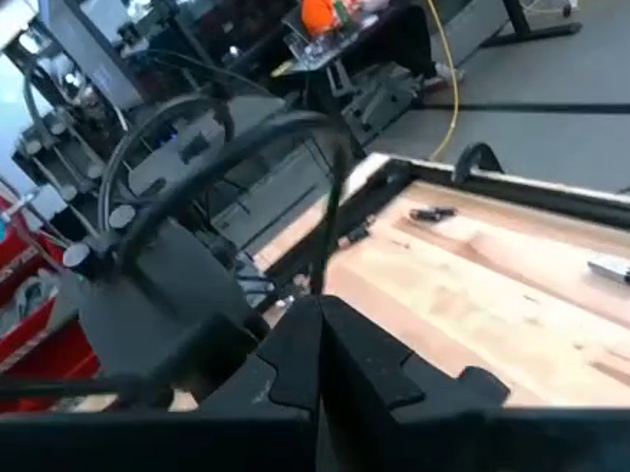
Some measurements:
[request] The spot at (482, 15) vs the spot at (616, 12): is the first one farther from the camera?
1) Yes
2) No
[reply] 1)
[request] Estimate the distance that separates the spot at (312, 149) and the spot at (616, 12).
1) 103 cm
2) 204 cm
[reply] 2)
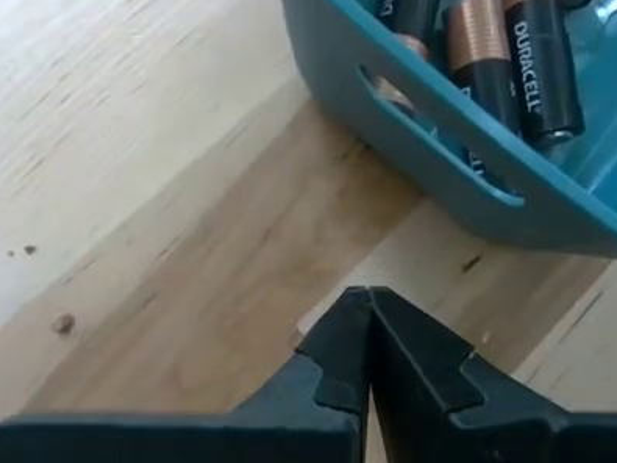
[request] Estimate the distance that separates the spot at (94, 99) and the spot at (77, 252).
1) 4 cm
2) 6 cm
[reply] 1)
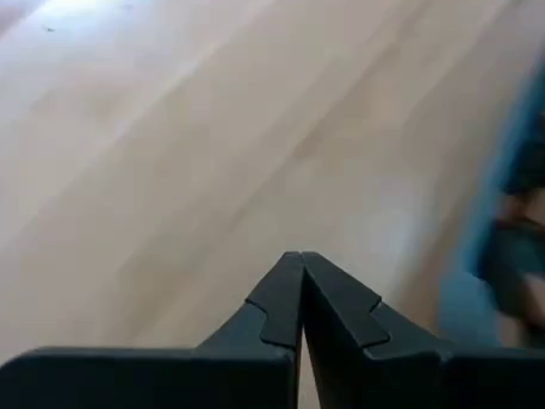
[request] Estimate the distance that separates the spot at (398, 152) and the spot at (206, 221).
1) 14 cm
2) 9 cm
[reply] 2)
